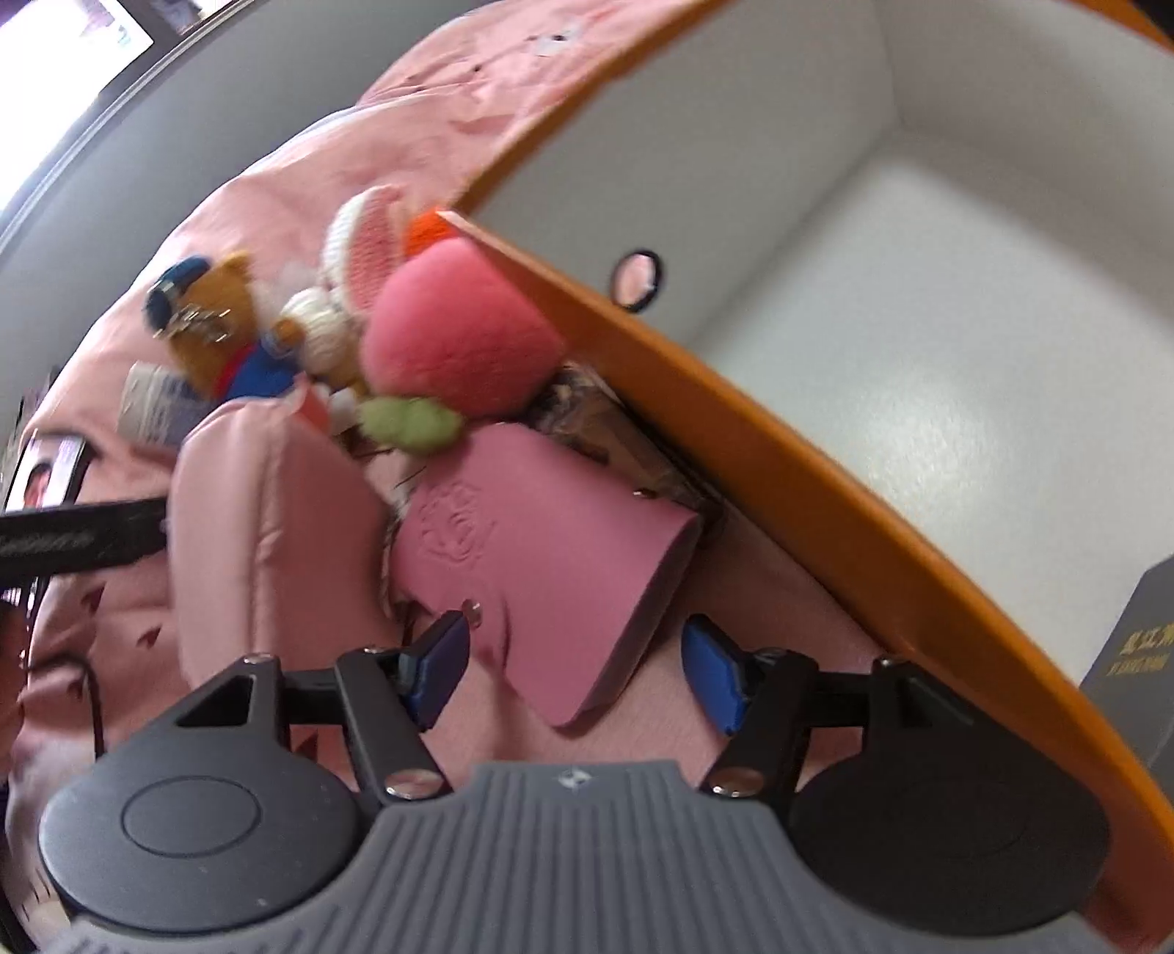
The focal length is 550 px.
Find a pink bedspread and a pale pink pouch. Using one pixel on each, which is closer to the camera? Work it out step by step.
Pink bedspread: pixel (454, 100), depth ≈ 36.2 cm
Pale pink pouch: pixel (564, 564), depth ≈ 16.1 cm
Depths: 16.1 < 36.2
Answer: pale pink pouch
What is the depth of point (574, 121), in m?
0.121
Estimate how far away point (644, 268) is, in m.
0.172
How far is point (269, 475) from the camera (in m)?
0.137
